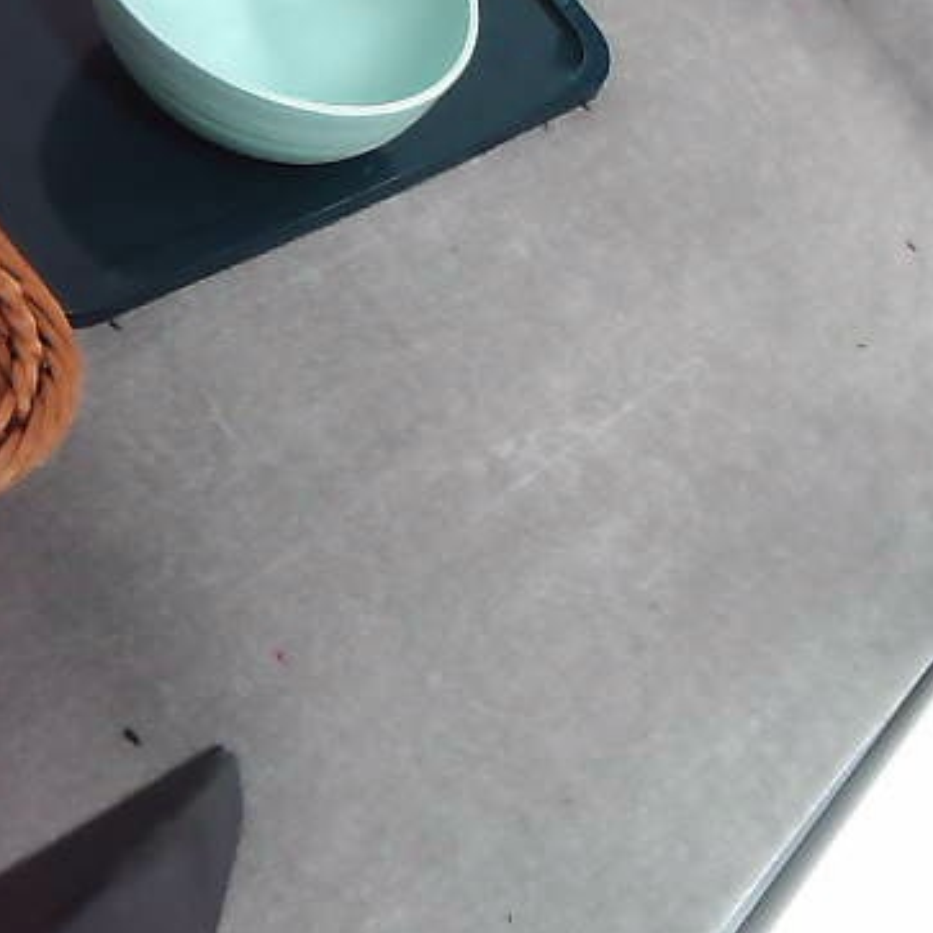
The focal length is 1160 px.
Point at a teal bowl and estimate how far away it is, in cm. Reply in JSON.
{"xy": [291, 14], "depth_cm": 41.4}
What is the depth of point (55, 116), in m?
0.36
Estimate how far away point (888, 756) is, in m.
0.41
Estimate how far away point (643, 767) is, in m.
0.37
